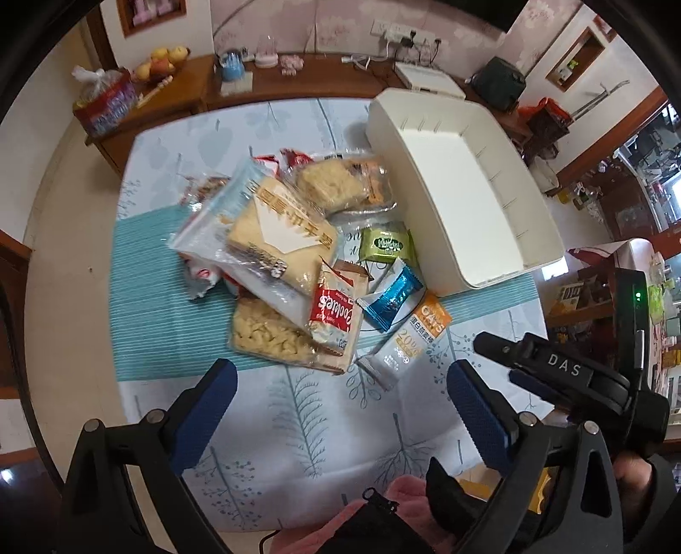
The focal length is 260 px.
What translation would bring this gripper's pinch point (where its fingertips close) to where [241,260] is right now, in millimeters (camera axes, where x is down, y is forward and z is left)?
(-60, 85, 84)

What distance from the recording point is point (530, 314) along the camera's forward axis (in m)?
0.35

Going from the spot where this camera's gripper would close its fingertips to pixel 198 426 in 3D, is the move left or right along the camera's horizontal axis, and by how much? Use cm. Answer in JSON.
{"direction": "left", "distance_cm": 4.9}

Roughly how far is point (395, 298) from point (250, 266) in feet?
0.53

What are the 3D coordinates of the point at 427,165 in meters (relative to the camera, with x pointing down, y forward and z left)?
(-0.205, 0.385, -0.148)

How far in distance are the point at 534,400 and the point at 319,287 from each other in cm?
40.4

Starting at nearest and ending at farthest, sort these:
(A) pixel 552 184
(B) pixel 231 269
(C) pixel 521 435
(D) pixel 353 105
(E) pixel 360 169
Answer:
(C) pixel 521 435, (B) pixel 231 269, (E) pixel 360 169, (D) pixel 353 105, (A) pixel 552 184

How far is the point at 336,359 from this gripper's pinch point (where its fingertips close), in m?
0.15

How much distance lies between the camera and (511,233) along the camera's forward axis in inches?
15.19

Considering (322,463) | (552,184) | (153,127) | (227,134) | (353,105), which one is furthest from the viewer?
(552,184)

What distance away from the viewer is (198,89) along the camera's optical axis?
581 mm

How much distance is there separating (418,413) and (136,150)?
0.60m

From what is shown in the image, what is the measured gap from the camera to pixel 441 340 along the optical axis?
31.4cm

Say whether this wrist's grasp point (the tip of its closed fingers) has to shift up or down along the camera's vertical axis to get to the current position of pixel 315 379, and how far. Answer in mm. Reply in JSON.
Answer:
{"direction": "down", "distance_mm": 65}

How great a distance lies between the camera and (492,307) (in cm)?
33.9

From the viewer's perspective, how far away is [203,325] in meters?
0.27

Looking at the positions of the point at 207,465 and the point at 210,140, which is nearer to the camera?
the point at 207,465

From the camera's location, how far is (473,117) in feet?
1.23

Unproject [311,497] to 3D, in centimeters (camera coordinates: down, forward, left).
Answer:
(25.0, 24.0, 3.3)

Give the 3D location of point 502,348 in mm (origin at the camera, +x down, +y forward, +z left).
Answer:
(45, 171, -126)

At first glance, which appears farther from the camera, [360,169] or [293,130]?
[293,130]

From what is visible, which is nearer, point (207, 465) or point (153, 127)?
point (207, 465)

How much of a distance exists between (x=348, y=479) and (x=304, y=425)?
9.2 centimetres

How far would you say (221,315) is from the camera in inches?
10.95

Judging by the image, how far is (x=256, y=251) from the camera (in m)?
0.21

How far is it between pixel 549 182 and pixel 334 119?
71.51 inches

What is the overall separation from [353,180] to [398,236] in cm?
9.3
